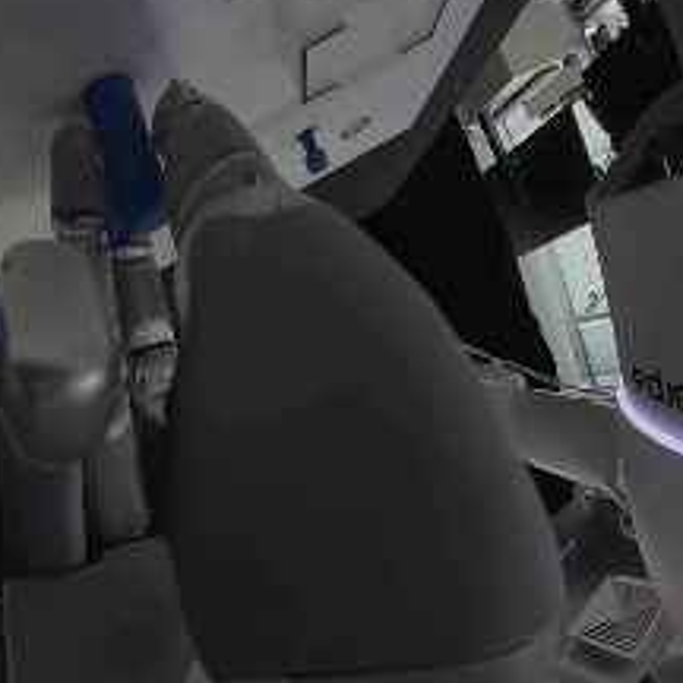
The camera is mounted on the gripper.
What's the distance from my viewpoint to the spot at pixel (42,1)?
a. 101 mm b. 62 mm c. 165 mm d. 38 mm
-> b
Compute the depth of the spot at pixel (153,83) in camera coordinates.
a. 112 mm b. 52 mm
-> a
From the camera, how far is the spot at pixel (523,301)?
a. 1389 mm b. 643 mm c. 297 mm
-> a
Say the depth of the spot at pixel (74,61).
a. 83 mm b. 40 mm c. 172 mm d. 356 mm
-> a
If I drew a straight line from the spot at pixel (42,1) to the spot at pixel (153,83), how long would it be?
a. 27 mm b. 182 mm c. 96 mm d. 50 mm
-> d
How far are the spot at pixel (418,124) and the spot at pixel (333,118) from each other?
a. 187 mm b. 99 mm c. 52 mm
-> a
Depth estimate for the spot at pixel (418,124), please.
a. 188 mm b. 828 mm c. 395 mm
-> c
